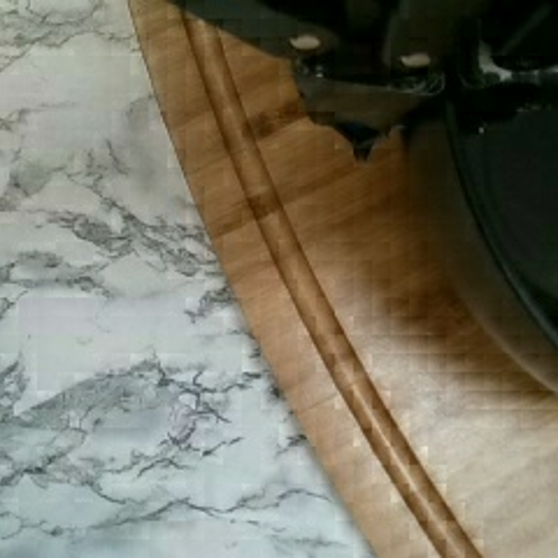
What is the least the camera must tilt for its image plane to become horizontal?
~5 degrees
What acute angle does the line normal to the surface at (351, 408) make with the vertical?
~1 degree
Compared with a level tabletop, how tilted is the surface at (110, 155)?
~0 degrees
